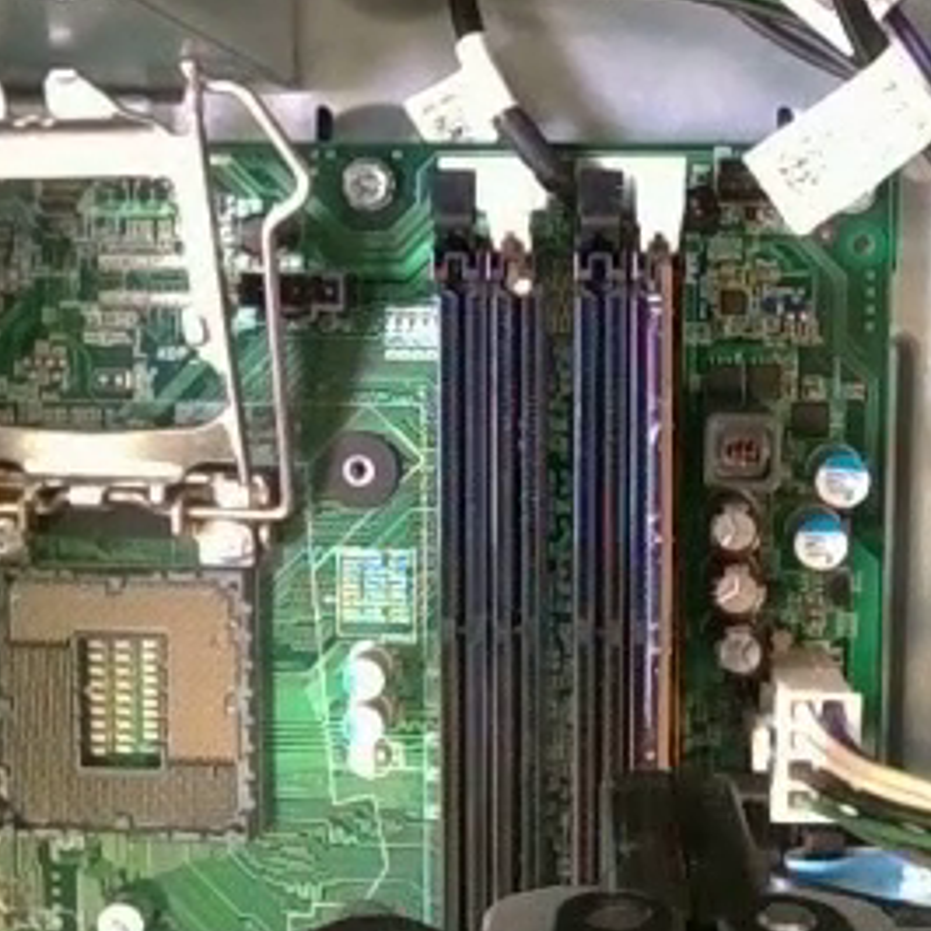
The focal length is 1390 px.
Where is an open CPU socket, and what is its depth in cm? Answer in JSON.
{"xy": [124, 729], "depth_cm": 21.8}
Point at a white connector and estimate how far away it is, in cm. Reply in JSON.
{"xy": [803, 743], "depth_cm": 19.0}
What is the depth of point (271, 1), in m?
0.204
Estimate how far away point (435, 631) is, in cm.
21.6
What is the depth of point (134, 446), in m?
0.207
